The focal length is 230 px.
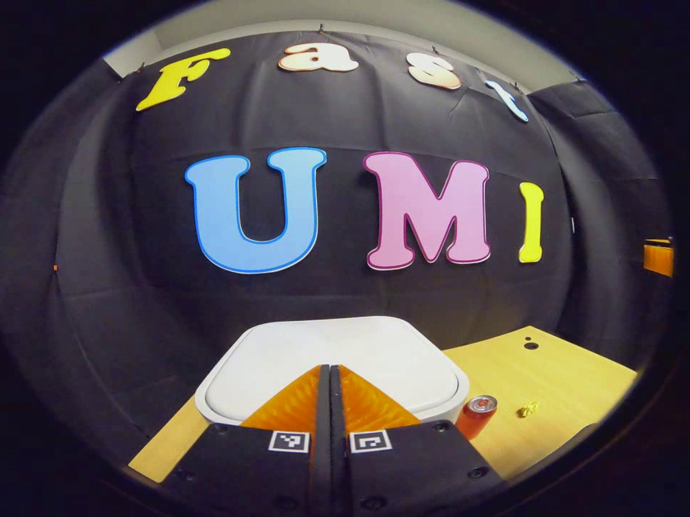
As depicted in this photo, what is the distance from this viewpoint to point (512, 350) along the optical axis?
0.540m

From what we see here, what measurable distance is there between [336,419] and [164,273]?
2.023 feet

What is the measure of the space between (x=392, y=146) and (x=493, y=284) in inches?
20.62

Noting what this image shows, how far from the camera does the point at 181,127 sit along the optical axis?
15.68 inches

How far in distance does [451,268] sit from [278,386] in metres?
0.539

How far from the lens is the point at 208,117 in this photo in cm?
40.7

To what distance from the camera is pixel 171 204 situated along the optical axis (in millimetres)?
439

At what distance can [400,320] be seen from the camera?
0.953ft

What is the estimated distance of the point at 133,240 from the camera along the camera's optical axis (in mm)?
440

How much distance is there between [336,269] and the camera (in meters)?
0.528

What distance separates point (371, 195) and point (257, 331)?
40.4cm

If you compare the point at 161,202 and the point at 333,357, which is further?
the point at 161,202

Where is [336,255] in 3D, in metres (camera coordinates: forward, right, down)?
(0.521, -0.020, -0.009)

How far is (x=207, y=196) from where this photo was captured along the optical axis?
444 mm

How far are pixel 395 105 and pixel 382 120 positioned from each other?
8.6 centimetres

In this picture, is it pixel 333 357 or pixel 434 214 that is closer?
pixel 333 357

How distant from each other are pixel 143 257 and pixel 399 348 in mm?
669

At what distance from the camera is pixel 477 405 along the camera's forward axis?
26.0 centimetres

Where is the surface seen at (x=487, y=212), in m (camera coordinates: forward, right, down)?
(0.545, 0.402, -0.150)

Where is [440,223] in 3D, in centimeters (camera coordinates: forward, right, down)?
(53.4, 23.8, -9.9)
